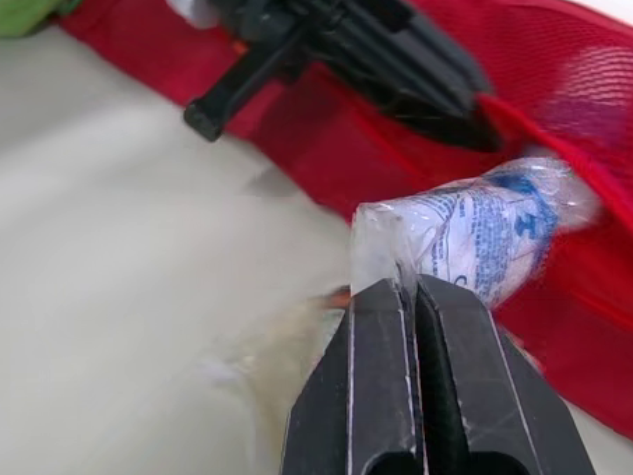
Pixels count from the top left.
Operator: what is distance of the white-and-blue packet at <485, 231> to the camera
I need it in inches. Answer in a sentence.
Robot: Measured from the camera, the white-and-blue packet at <485, 231> is 5.1in away.
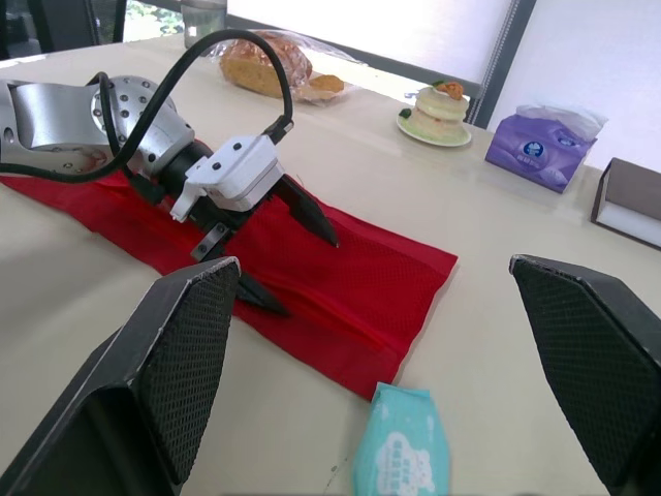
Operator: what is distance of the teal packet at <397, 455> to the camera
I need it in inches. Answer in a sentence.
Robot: Measured from the camera, the teal packet at <397, 455> is 8.5in away.
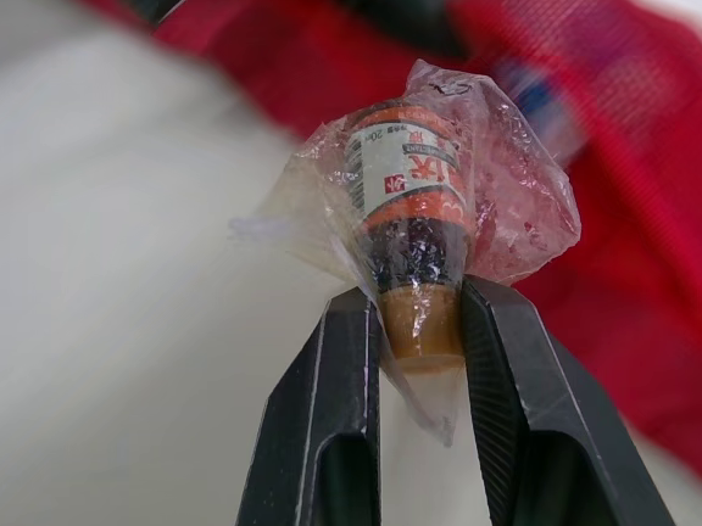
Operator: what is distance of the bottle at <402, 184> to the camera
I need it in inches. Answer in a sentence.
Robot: Measured from the camera, the bottle at <402, 184> is 3.9in away.
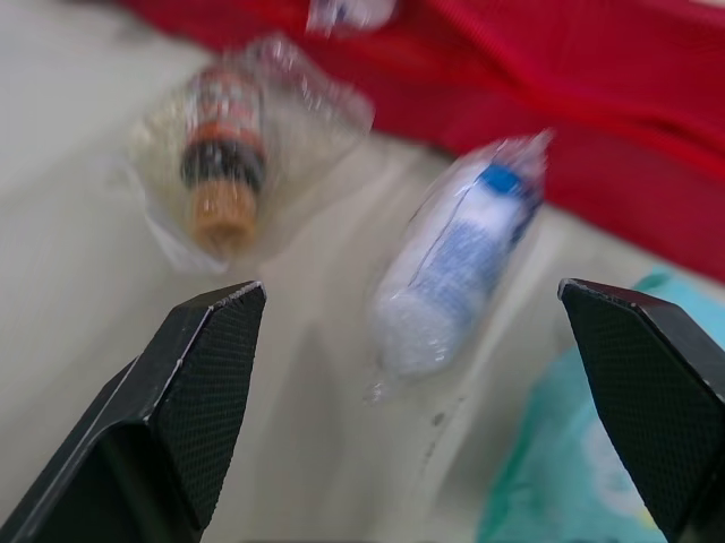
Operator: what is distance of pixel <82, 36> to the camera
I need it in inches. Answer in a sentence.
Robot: Measured from the camera, pixel <82, 36> is 7.0in away.
